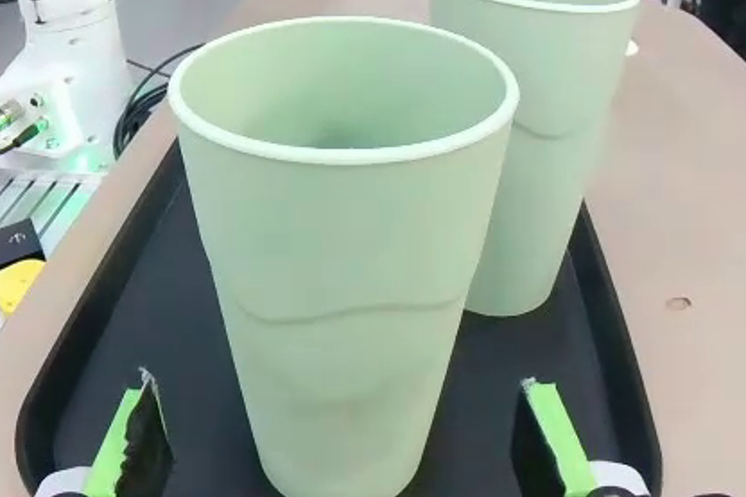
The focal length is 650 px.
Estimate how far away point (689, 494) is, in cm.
22.1
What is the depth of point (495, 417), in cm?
26.0
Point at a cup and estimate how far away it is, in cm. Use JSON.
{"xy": [330, 235], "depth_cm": 13.6}
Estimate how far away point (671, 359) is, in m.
0.282
